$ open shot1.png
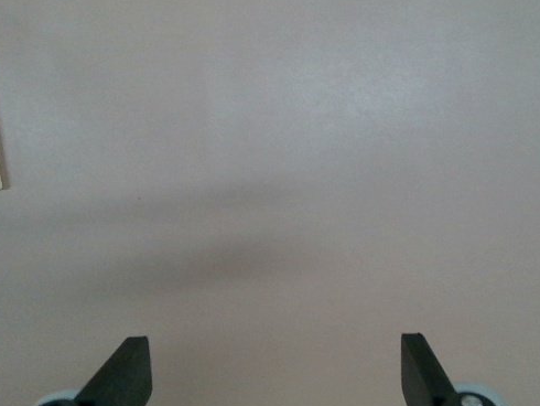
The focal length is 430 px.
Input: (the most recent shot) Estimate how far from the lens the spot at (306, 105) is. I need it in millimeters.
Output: 582 mm.
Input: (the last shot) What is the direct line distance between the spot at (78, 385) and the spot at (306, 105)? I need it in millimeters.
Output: 533 mm.
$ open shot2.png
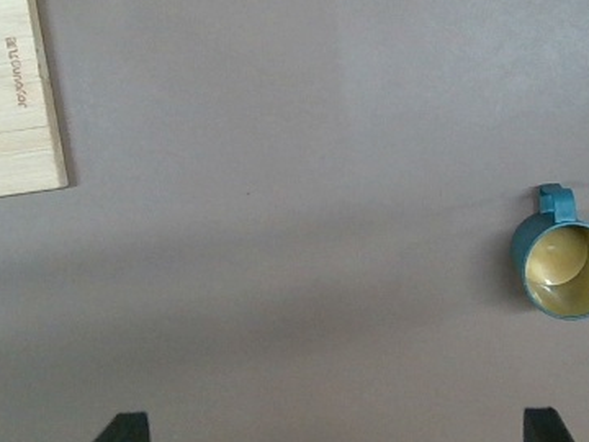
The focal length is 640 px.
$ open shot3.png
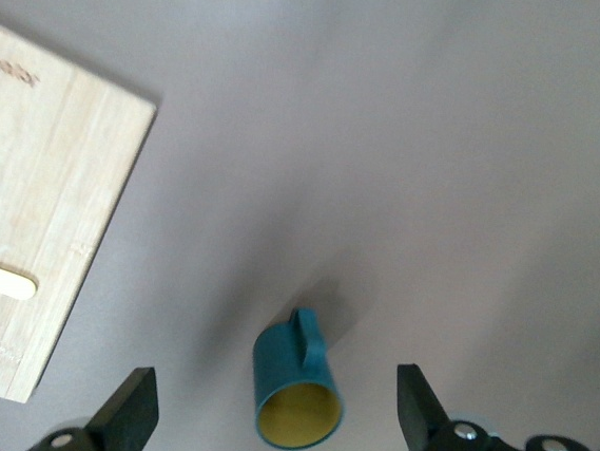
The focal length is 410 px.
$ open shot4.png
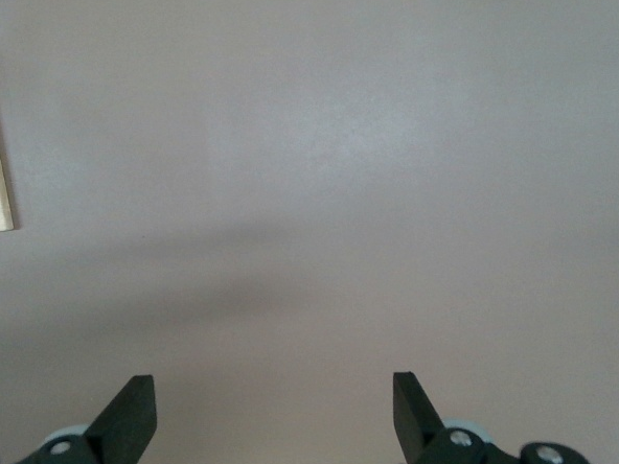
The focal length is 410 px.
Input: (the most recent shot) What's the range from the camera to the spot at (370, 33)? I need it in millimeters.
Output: 565 mm.
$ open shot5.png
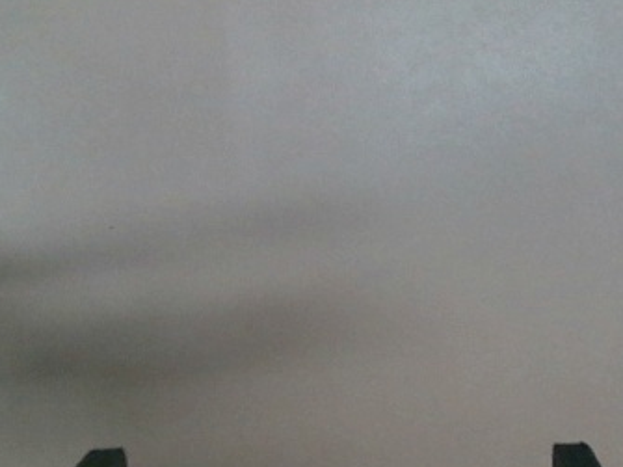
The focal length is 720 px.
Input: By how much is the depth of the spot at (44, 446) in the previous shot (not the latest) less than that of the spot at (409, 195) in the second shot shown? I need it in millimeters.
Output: 505 mm.
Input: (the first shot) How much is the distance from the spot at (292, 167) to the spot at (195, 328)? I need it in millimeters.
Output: 277 mm.
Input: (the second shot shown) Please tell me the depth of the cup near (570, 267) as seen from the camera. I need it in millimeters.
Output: 583 mm.
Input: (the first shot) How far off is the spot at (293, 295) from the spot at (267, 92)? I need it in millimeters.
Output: 293 mm.
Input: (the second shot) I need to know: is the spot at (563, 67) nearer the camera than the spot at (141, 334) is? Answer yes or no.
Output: Yes.
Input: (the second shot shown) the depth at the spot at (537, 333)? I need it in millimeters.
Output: 605 mm.
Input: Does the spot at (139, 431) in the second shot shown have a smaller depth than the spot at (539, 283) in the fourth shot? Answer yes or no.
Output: Yes.
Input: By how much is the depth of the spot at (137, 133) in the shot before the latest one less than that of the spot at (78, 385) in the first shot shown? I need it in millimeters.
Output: 98 mm.
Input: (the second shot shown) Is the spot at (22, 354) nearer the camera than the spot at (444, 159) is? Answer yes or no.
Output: No.
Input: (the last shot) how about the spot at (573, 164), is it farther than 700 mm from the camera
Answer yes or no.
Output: No.
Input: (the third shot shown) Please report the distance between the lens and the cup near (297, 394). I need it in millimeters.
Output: 413 mm.
